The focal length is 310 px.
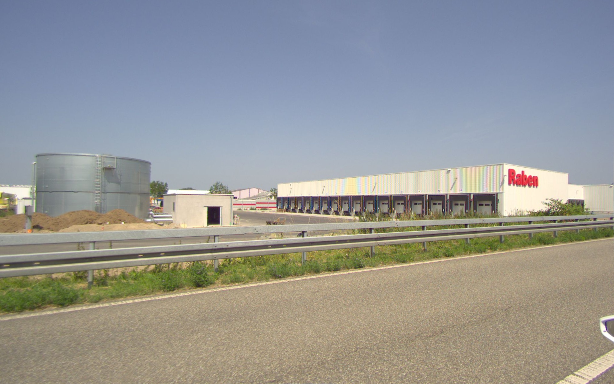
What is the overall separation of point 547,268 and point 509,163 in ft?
158

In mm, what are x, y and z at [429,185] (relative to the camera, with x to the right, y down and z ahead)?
(21231, -1566, 55785)

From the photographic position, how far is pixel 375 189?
66.3 m

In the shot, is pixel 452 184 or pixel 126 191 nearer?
pixel 126 191

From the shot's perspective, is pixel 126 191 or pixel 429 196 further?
pixel 429 196

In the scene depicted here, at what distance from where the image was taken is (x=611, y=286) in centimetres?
530

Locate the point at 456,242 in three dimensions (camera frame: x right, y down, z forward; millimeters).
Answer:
(4894, 1524, 10468)

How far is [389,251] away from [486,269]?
9.63 feet

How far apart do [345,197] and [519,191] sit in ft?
115

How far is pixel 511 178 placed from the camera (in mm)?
47323

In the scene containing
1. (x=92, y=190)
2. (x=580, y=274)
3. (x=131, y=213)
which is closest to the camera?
(x=580, y=274)

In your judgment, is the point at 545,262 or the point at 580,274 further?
the point at 545,262

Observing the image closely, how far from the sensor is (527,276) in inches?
231

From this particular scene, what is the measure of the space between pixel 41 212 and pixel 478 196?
2068 inches

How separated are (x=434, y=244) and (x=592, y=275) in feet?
13.9

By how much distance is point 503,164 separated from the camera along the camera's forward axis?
152ft

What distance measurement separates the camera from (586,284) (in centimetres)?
545

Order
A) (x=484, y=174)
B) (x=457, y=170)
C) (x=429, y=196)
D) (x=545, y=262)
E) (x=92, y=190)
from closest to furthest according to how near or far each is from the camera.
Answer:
1. (x=545, y=262)
2. (x=92, y=190)
3. (x=484, y=174)
4. (x=457, y=170)
5. (x=429, y=196)

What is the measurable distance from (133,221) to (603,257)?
2653 centimetres

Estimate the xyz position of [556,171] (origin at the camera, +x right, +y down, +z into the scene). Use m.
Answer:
(45.44, -4.11, 57.85)

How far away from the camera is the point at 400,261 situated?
7106 mm

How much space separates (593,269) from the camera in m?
6.72

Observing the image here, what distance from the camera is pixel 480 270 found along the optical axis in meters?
6.46
